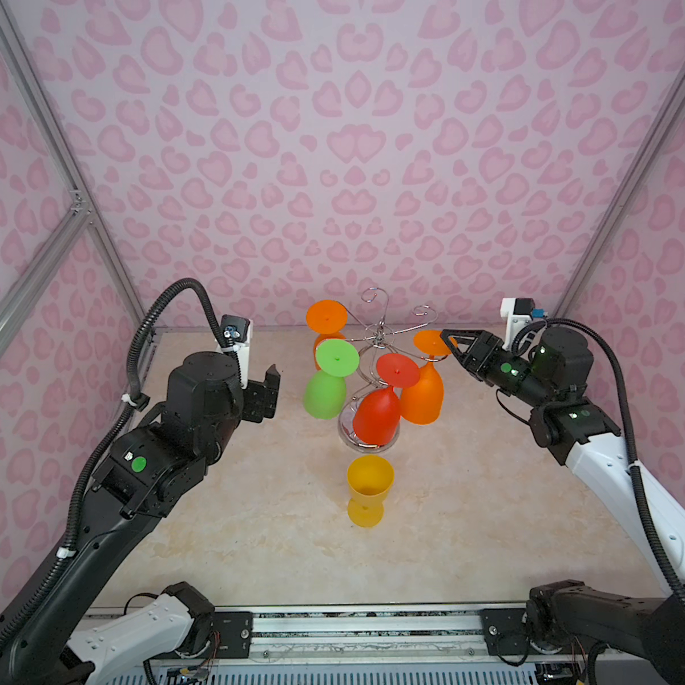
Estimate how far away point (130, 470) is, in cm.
41.8
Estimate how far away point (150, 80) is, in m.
0.794
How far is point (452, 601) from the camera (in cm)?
79.5
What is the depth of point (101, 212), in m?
0.978
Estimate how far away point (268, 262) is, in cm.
109.7
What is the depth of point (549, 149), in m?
0.892
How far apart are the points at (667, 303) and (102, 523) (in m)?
1.056
